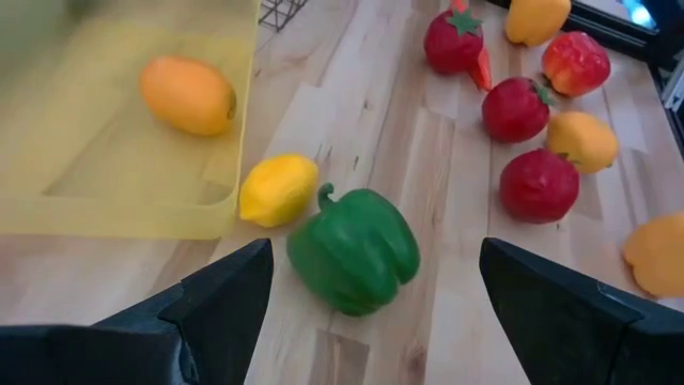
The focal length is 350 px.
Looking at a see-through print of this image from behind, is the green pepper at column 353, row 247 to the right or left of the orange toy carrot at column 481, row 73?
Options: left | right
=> right
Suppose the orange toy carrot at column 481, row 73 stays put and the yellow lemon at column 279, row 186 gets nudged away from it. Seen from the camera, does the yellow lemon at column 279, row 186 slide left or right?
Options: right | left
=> left
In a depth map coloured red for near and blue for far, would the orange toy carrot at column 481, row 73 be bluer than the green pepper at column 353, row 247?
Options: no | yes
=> yes
